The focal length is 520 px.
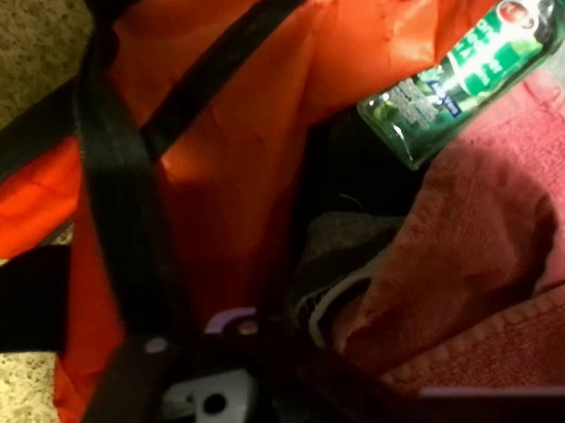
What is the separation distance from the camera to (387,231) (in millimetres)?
223

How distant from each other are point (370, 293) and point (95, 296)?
0.307 feet

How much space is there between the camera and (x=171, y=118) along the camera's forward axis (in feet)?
0.662

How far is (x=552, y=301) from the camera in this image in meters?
0.179

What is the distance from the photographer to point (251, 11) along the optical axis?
0.630 ft

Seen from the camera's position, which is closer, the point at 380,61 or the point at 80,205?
the point at 80,205

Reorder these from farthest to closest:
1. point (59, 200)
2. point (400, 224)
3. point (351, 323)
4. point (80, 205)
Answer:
point (59, 200)
point (400, 224)
point (351, 323)
point (80, 205)

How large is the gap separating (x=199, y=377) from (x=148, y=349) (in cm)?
1.3

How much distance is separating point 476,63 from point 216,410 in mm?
163

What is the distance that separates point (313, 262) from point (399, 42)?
0.321 ft

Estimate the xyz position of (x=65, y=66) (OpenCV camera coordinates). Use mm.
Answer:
(-102, -69, 261)

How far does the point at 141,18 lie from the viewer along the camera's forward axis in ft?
0.600

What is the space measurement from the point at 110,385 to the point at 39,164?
0.576ft

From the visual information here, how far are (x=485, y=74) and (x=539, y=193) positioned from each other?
0.053m

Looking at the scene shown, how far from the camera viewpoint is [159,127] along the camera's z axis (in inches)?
7.93

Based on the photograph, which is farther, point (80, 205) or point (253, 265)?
point (253, 265)

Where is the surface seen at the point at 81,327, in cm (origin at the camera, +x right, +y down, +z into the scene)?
(-6.1, 3.5, 16.5)

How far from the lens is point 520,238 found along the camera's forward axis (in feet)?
0.624

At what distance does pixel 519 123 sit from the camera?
0.703ft

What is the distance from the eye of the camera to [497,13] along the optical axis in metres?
0.198

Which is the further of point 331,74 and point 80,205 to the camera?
point 331,74

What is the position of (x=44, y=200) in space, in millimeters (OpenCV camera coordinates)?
(-106, -5, 246)

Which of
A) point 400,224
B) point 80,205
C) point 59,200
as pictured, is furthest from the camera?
point 59,200
